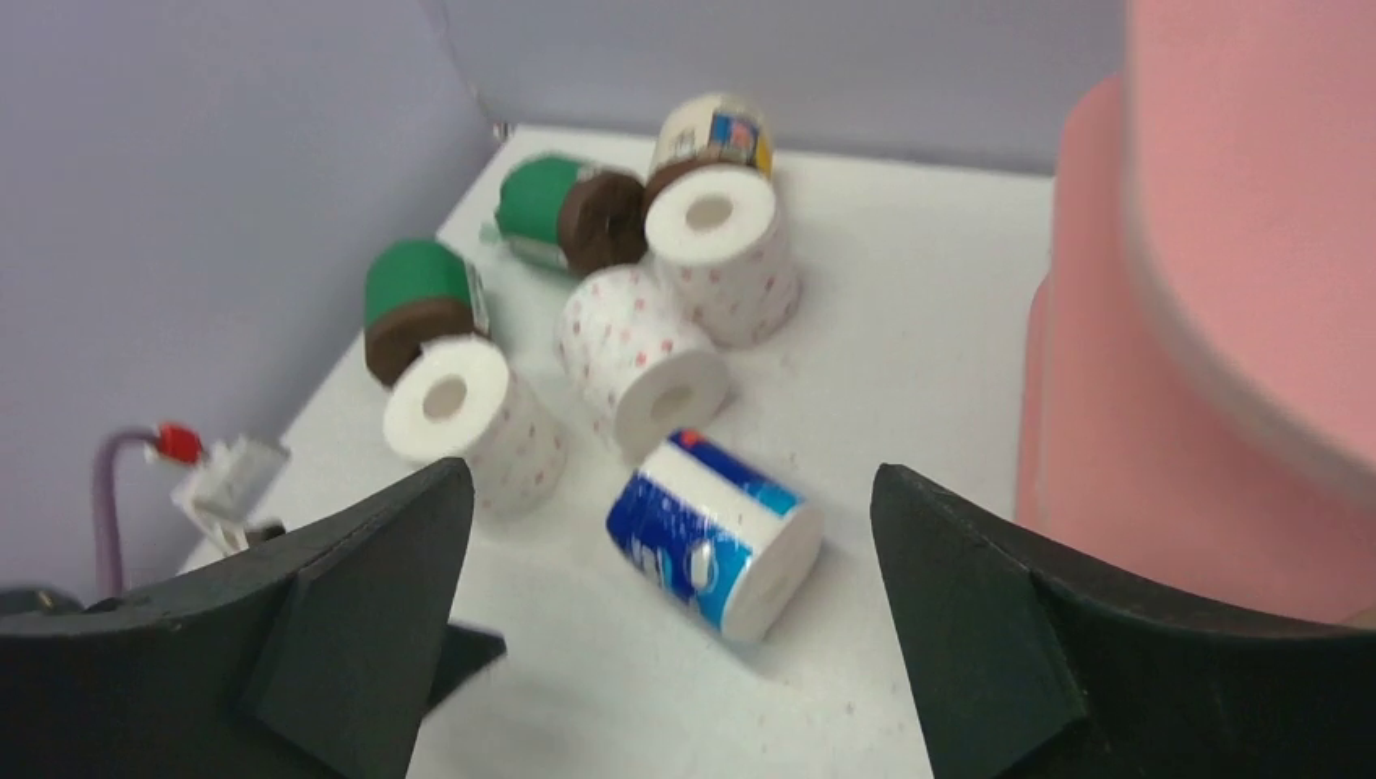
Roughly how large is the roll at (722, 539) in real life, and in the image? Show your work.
Physical size ≈ 13.8 cm
Opposite edges: (632, 475), (795, 590)
Apparent size = sqrt((795 - 632)^2 + (590 - 475)^2) = 199 px
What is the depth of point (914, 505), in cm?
12.1
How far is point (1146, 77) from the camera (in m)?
0.200
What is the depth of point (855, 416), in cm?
57.1
